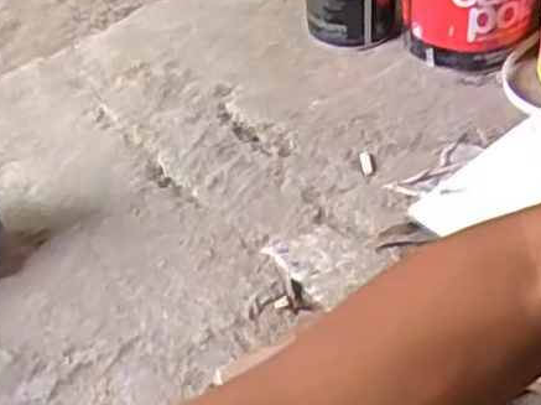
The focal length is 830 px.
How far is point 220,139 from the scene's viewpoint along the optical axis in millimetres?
891

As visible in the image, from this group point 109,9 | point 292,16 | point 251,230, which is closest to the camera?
point 251,230

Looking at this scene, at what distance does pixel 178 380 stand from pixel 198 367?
0.019 metres

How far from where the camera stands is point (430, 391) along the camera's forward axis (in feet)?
1.252

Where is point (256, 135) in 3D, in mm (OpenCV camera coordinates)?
(-14, -71, 896)

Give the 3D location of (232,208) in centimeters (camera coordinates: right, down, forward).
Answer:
(-3.7, 0.7, 81.3)

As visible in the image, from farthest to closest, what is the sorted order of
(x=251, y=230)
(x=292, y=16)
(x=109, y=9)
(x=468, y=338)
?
(x=109, y=9) → (x=292, y=16) → (x=251, y=230) → (x=468, y=338)

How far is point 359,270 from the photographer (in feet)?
2.410

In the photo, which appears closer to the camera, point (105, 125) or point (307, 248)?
point (307, 248)

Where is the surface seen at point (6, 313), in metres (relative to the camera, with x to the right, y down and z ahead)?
(-0.227, 0.097, 0.728)

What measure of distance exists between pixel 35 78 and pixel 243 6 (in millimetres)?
276

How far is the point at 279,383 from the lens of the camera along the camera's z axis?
1.264 feet

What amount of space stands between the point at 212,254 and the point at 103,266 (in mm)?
98

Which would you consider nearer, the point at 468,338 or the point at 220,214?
the point at 468,338

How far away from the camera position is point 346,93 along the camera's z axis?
3.061 feet

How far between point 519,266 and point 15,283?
20.05 inches

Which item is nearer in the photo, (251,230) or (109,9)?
(251,230)

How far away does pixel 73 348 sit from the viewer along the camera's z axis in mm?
702

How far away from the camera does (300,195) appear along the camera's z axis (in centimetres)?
82.1

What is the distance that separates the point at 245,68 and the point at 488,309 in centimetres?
66.0

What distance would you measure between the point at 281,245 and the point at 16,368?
0.250m

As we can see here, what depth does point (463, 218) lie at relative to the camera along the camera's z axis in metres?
0.759

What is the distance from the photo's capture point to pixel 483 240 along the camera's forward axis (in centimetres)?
40.3
